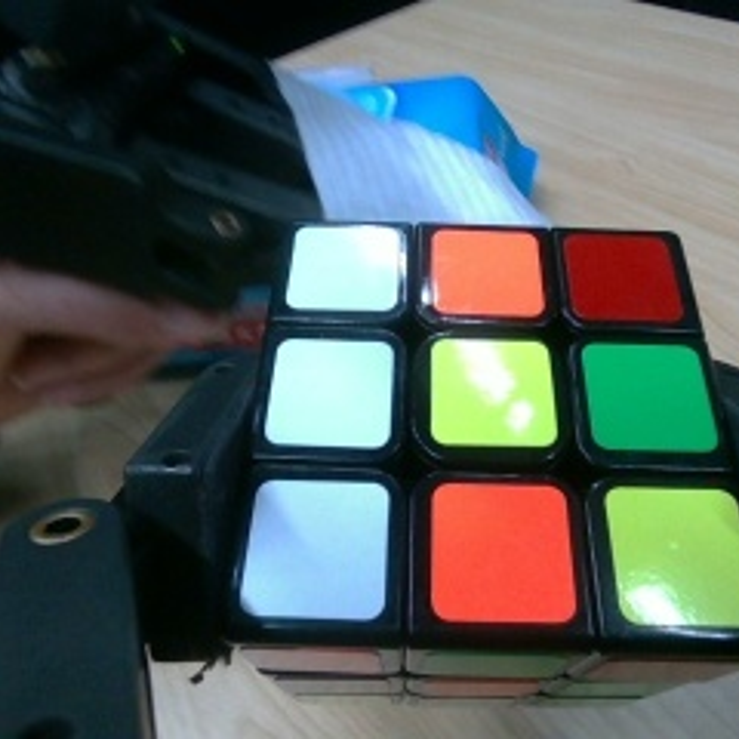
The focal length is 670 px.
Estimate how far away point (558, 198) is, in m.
0.334
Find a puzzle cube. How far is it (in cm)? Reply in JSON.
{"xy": [488, 429], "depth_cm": 7.8}
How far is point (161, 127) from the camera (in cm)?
14.4
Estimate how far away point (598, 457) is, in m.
0.075
